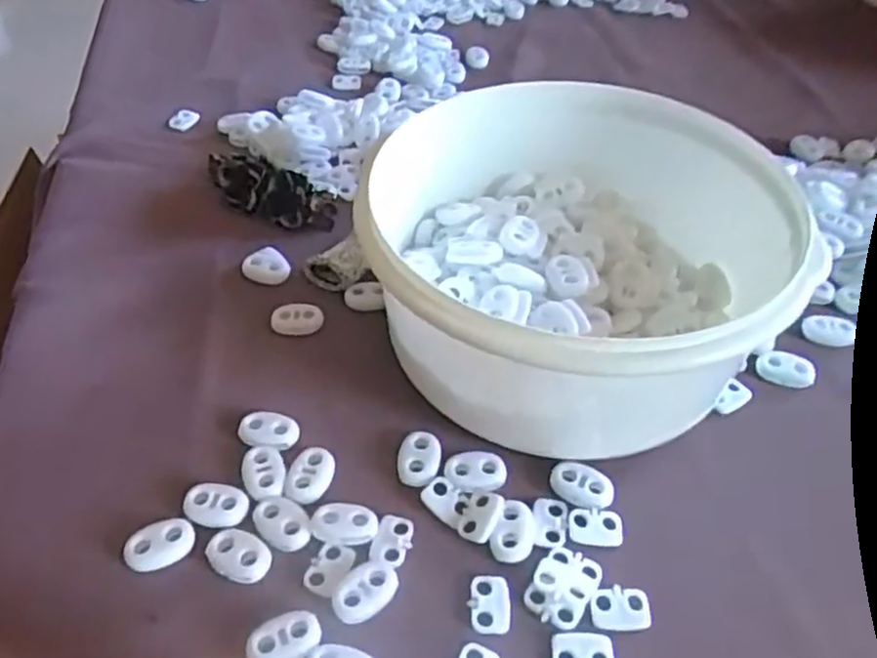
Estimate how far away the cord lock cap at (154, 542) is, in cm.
24.2
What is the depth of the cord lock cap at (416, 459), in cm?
26.5
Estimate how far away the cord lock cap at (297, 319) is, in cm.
31.6
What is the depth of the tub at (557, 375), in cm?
28.7
